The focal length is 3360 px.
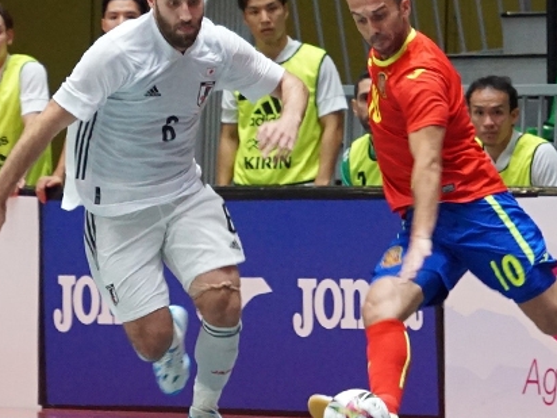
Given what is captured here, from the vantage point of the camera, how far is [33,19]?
31385 mm

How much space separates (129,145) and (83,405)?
4.20 m

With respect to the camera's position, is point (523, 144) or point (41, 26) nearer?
point (523, 144)

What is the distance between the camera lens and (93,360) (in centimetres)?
1801

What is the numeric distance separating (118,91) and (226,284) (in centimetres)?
92

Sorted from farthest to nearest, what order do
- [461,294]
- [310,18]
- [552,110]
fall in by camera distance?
[310,18] > [552,110] > [461,294]

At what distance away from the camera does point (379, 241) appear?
673 inches

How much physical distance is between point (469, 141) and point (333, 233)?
12.3 ft

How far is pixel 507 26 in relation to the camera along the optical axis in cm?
2484

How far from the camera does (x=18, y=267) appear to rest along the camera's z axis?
59.7 feet

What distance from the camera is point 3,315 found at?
1825cm

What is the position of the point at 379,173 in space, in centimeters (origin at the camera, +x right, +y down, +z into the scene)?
(55, -19, 1826)

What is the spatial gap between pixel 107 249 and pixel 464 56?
33.1 feet

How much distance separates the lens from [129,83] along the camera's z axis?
13763 mm

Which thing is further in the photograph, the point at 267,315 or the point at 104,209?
the point at 267,315

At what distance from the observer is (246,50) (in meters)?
14.3

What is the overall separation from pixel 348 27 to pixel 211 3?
9859mm

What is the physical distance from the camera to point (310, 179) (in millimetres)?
18179

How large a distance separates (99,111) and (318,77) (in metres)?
4.01

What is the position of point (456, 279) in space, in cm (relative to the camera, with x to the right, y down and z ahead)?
(72, 28, 1356)

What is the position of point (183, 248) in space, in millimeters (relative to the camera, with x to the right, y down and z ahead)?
(-401, 165, 14138)

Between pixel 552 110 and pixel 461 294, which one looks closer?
pixel 461 294

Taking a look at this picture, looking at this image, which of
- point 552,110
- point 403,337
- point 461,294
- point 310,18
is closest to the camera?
point 403,337
